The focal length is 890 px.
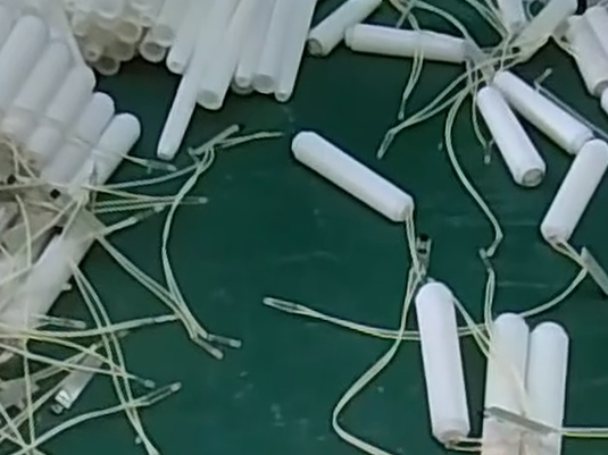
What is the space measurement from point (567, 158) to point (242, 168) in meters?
0.206

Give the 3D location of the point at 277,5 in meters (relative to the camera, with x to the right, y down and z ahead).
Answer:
(-0.019, -0.163, 0.660)

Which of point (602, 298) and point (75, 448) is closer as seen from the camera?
point (75, 448)

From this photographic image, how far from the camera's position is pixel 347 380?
1.429ft

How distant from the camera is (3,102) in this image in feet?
1.657

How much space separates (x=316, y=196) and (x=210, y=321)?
0.116m

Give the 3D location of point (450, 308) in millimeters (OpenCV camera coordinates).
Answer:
(77, 42, 458)

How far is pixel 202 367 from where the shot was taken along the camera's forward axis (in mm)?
446

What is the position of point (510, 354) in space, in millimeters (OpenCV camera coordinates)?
(103, 63, 433)

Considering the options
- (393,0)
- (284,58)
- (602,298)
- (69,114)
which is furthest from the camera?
(393,0)

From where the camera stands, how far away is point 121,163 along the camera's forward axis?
0.562 m

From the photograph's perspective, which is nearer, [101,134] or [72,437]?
[72,437]

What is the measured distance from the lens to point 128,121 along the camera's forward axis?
57.5cm

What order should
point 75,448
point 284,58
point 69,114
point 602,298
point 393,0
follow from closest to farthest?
point 75,448 → point 602,298 → point 69,114 → point 284,58 → point 393,0

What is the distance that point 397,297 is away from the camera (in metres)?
0.477

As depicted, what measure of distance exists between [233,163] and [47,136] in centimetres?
11.4

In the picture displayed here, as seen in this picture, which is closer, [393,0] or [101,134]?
[101,134]

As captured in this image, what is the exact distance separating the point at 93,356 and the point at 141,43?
0.265 meters

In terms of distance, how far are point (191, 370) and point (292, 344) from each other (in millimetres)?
53

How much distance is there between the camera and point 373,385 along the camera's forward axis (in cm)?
43.1

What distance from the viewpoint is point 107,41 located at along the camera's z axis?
627 mm

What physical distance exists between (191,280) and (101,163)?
10.7 cm

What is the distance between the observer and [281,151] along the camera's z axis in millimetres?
572
